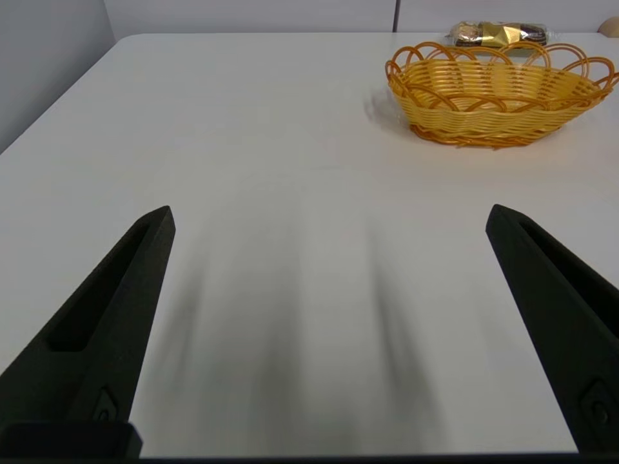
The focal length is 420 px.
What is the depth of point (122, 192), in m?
0.299
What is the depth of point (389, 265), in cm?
24.3
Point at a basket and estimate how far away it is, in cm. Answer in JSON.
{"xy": [483, 100], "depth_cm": 30.5}
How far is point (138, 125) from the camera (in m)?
0.374
